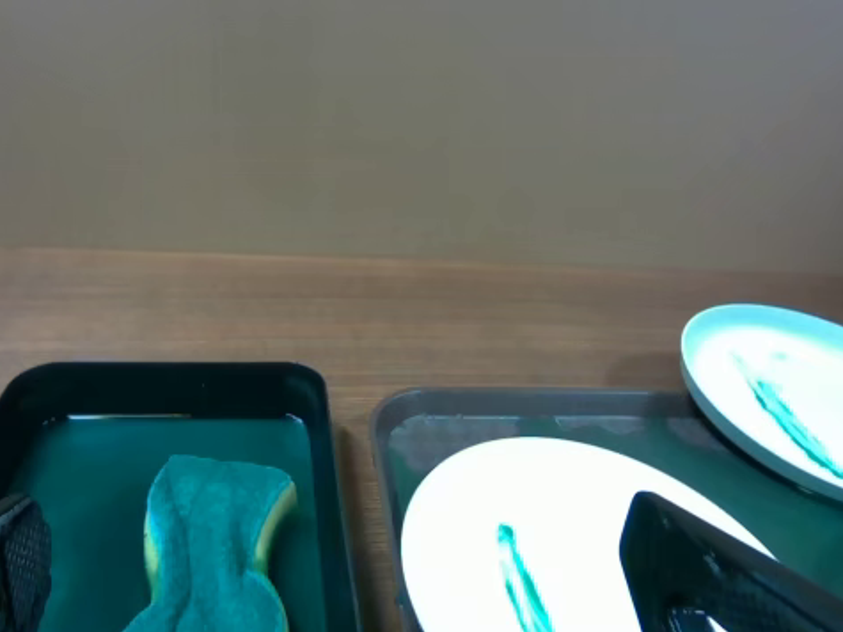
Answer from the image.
tcp to the plate located at (522, 503) along the approach axis, how far
Report lengths in cm. Just the number.
17.4

You're trying to reach the green sponge located at (219, 503). Move left or right?
left

How far must I translate sideways so my jaws align with the plate located at (522, 503) in cm? Just the number. Use signs: + is left.
-10.5

